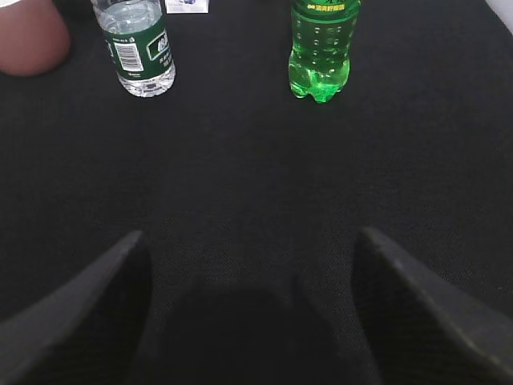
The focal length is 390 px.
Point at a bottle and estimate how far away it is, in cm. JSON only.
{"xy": [323, 23], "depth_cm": 32.9}
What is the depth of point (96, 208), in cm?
32.6
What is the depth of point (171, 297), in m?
0.283
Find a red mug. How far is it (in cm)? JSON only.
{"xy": [34, 35], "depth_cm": 38.8}
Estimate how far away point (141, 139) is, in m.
0.369
